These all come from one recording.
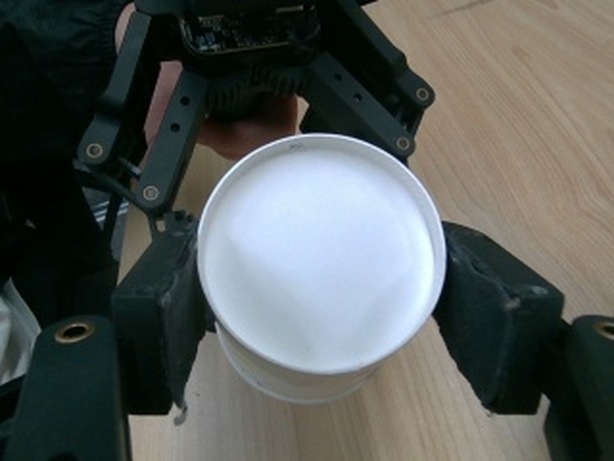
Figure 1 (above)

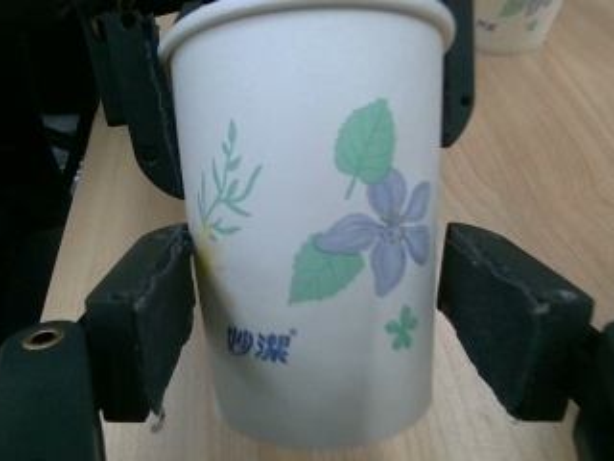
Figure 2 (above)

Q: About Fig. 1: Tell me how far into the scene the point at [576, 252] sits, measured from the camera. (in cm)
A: approx. 23.3 cm
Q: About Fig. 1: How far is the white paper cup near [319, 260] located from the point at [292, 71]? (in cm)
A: approx. 9.3 cm
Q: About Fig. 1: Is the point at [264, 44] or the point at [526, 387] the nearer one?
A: the point at [526, 387]
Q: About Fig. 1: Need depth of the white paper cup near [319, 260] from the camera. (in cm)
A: approx. 8.5 cm
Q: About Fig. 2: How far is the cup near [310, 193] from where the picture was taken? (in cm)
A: approx. 6.6 cm
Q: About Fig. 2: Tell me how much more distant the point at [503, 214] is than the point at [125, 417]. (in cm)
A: approx. 15.8 cm
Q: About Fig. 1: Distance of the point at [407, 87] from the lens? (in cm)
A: approx. 15.5 cm
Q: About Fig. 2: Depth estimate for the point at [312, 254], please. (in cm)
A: approx. 6.8 cm
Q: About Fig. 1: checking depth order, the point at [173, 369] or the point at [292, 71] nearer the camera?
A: the point at [173, 369]
